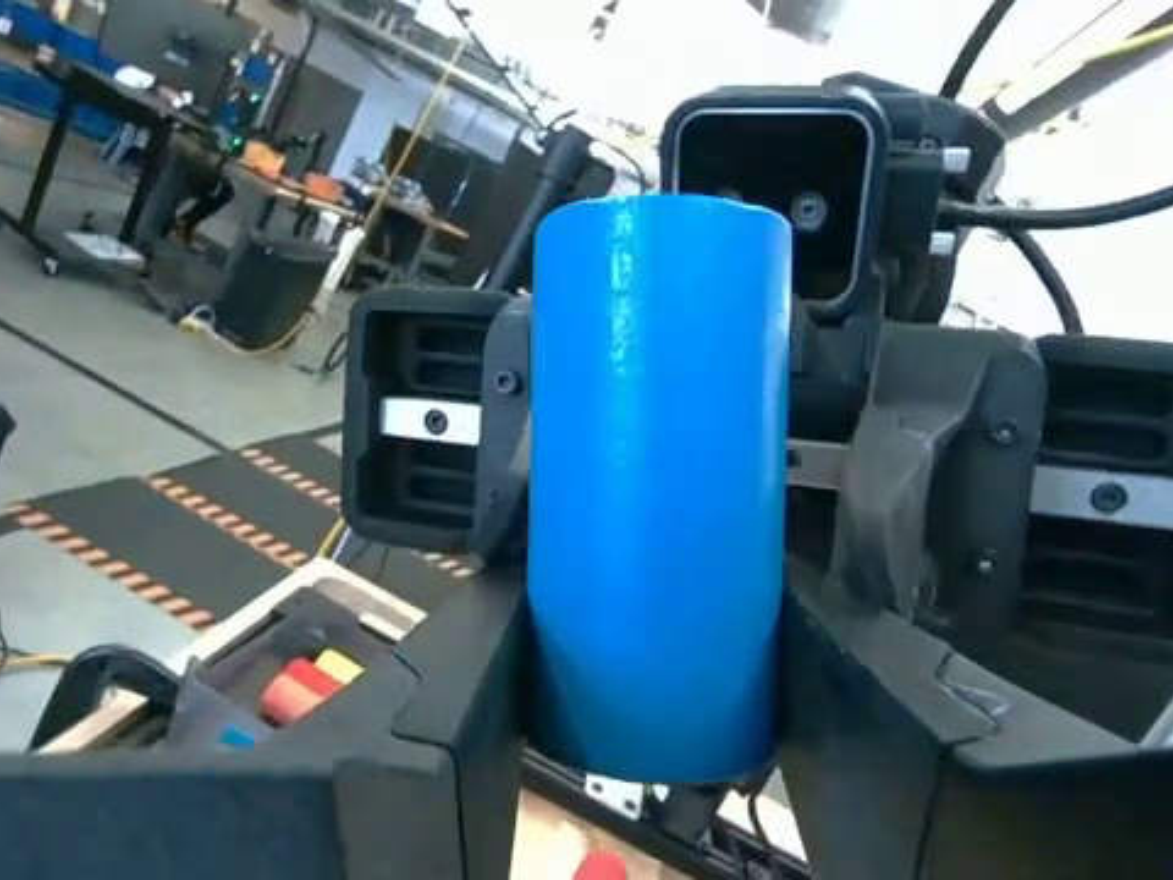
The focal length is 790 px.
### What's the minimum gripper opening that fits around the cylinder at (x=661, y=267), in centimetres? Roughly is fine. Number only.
3

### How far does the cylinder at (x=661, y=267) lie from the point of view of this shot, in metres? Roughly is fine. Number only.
0.08

